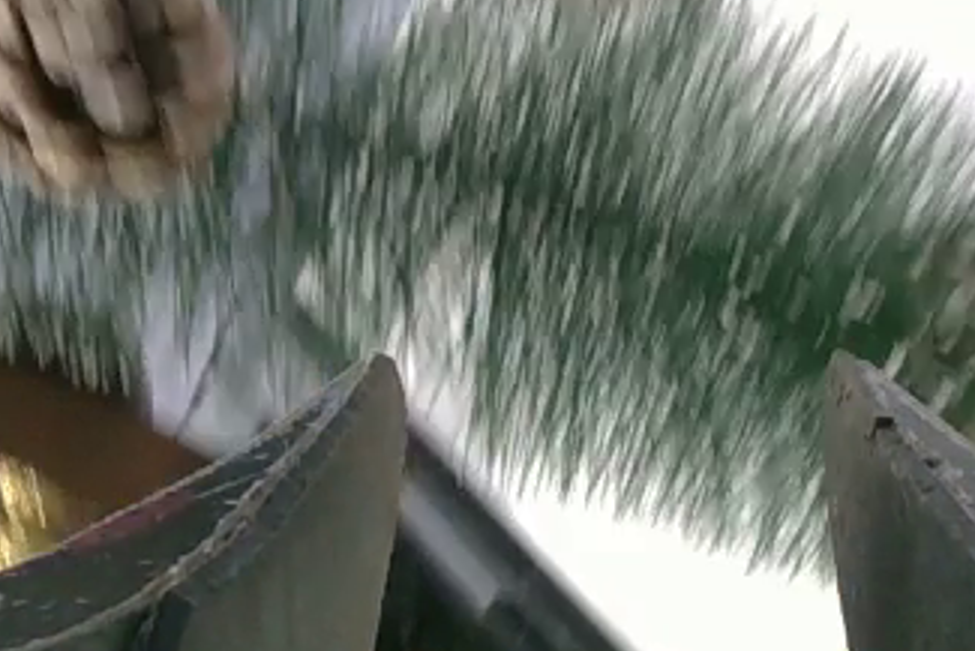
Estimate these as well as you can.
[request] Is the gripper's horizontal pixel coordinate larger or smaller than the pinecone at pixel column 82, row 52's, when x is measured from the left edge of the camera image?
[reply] Larger.
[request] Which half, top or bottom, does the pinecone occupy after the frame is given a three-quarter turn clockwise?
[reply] Bottom.
